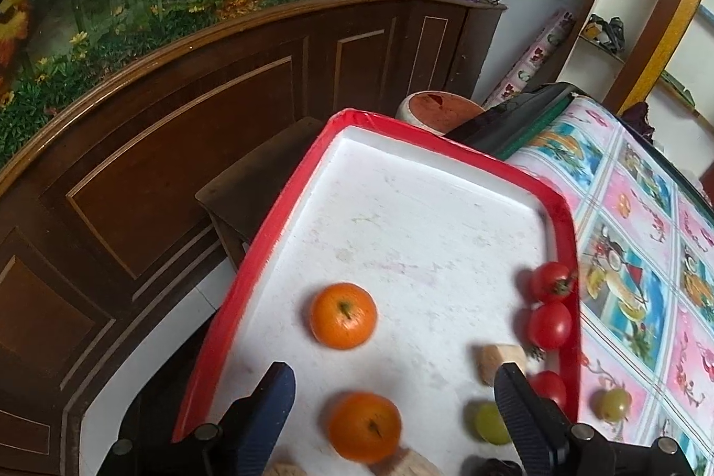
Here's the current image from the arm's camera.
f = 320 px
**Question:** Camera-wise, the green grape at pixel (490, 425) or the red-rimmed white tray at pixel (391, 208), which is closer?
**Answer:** Looks like the green grape.

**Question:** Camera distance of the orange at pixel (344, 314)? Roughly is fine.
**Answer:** That's 6 inches.

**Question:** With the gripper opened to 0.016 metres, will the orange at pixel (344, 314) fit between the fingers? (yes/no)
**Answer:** No

